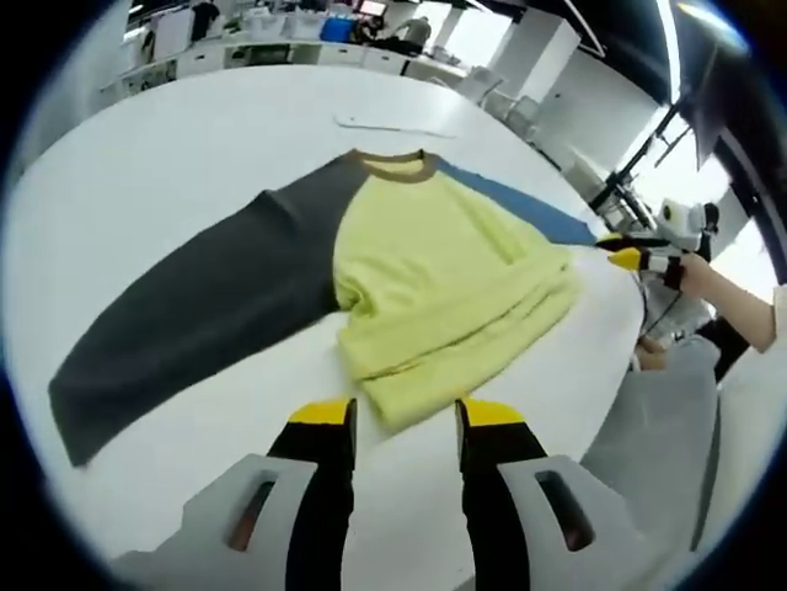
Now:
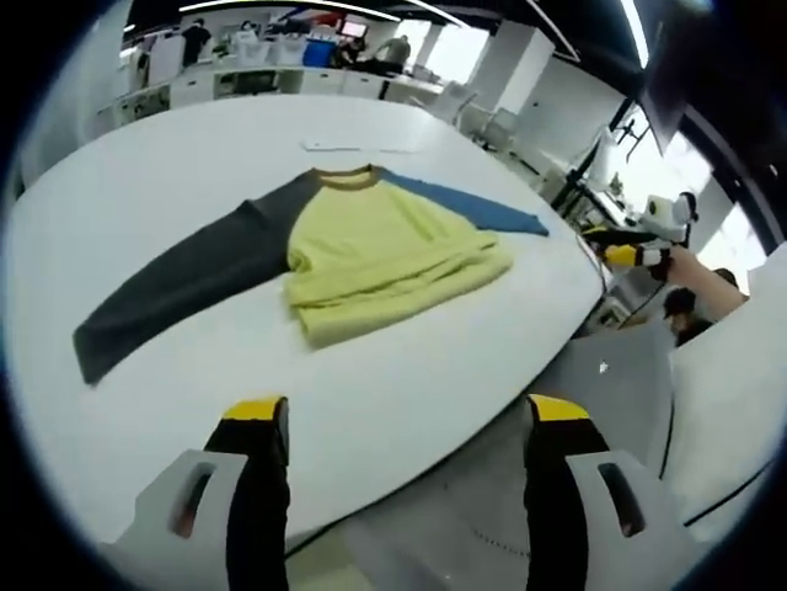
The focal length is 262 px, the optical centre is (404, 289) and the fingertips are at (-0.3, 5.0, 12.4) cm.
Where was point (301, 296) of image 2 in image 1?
[368, 362]
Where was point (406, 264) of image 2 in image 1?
[495, 298]
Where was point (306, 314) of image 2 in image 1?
[377, 386]
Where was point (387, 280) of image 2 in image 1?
[479, 323]
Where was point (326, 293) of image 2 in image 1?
[401, 352]
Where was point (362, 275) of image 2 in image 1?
[447, 319]
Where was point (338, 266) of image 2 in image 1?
[414, 306]
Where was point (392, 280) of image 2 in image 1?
[484, 323]
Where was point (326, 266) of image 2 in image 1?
[397, 306]
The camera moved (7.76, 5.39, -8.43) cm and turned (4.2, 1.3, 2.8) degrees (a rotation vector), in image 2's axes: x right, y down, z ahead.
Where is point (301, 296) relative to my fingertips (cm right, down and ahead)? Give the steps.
Match in image 1: (368, 362)
Lens distortion: small
Corrected for the turn = (368, 362) rotated by (-4.2, -1.3, -2.8) degrees = (365, 385)
Disparity in y = 385 - 296 = 89 px
Pixels from centre = 385 - 289 = 96 px
Depth = (focal length * move down - pixels from centre * move ahead) / disparity = (262 * 5.39 - 96 * (-8.43)) / 89 = (1412.18 - (-809.28)) / 89 = 2221.46 / 89 = 25.0 cm
Right of the camera: about -10.4 cm
Down from the camera: about 0.6 cm
Offset = (right, down, depth) - fingertips = (-10.4, 0.6, 25.0) - (-0.3, 5.0, 12.4) = (-10.1, -4.4, 12.6) cm
If I closed now, would that point be between the fingertips? no
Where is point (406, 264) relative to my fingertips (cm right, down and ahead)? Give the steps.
Match in image 1: (495, 298)
Lens distortion: small
Corrected for the turn = (495, 298) rotated by (-4.2, -1.3, -2.8) degrees = (490, 313)
Disparity in x = 490 - 406 = 84 px
Pixels from centre = 490 - 404 = 86 px
Depth = (focal length * move right - pixels from centre * move ahead) / disparity = (262 * 7.76 - 86 * (-8.43)) / 84 = (2033.12 - (-724.98)) / 84 = 2758.1 / 84 = 32.8 cm
Right of the camera = (x - centre x) * depth / focal length = (406 - 404) * 32.8 / 262 = 0.3 cm
Down from the camera = (y - centre y) * depth / focal length = (264 - 289) * 32.8 / 262 = -3.1 cm
Offset = (right, down, depth) - fingertips = (0.3, -3.1, 32.8) - (-0.3, 5.0, 12.4) = (0.6, -8.1, 20.4) cm
If I closed now, would that point be between the fingertips? no
